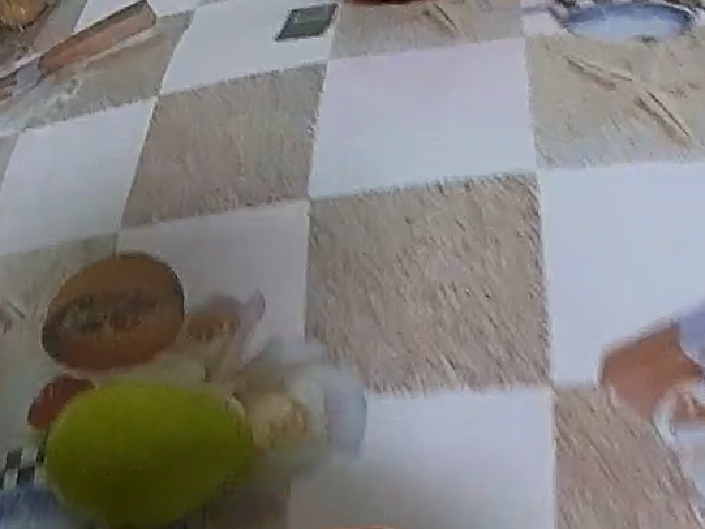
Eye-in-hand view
Query: Is the green fruit at (x=133, y=454) too wide to fit between the fingers when they open to 5 centimetres? Answer yes or no.
Result: No
Query: Would moving the green fruit at (x=133, y=454) left or right bring it to the horizontal centre of the image?
Result: Right
